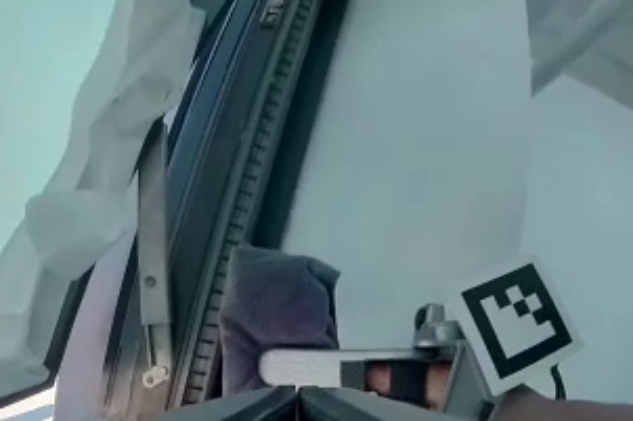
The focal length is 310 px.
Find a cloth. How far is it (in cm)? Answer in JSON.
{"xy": [277, 298], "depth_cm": 20.3}
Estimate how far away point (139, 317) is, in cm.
30.6
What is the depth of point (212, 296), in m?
0.274
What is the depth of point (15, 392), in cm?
21.6
